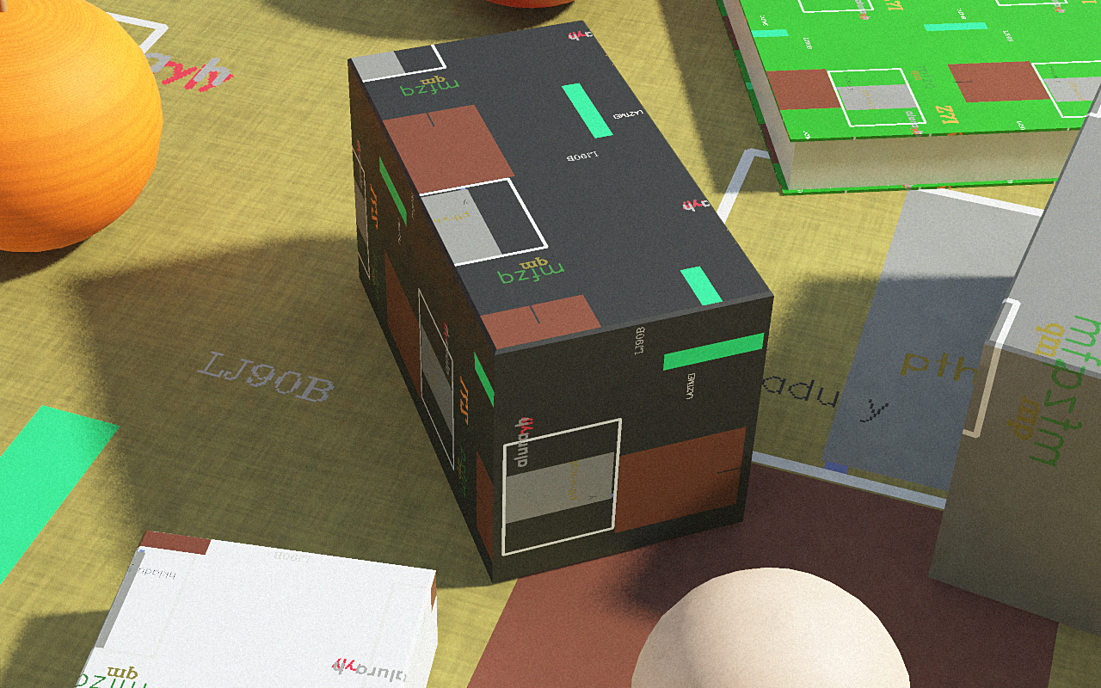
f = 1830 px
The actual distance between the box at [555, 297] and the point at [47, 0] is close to 0.187 metres.
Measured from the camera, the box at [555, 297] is 0.397 metres away.
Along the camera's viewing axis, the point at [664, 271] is 0.404 metres out.
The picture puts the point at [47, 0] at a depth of 0.494 metres.
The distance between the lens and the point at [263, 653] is 0.380 metres.
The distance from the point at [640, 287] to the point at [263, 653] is 0.112 metres.
